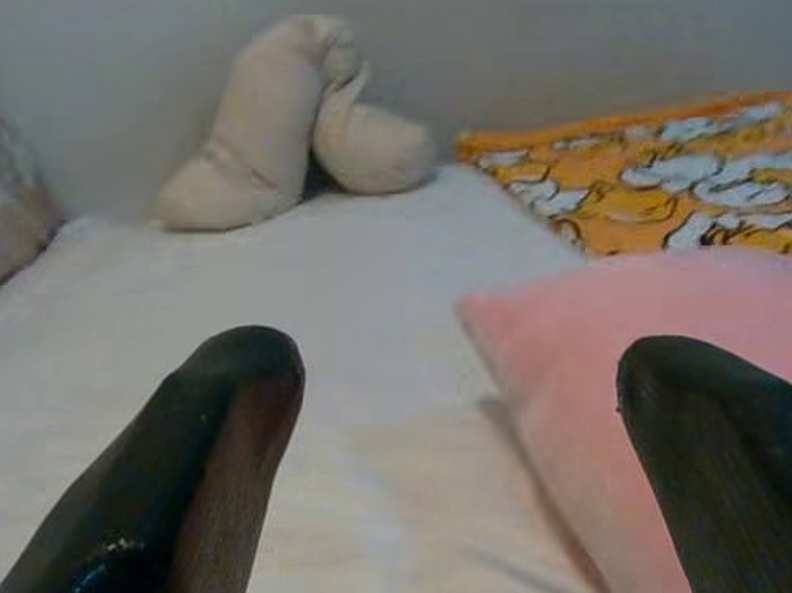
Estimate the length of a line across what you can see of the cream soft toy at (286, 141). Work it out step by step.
Actual span ≈ 27.7 cm
Endpoints: (262, 32), (299, 201)
Apparent span = √((299 − 262)² + (201 − 32)²) = 173 px
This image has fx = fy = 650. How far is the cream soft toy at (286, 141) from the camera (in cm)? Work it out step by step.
Distance = focal length × actual span ÷ apparent span = 650 × 27.7 ÷ 173 = 104.1 cm
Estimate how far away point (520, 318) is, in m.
0.386
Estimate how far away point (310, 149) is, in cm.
110.8
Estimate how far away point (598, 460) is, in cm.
27.4
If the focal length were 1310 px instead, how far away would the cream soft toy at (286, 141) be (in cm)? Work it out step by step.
Distance = focal length × actual span ÷ apparent span = 1310 × 27.7 ÷ 173 = 209.8 cm
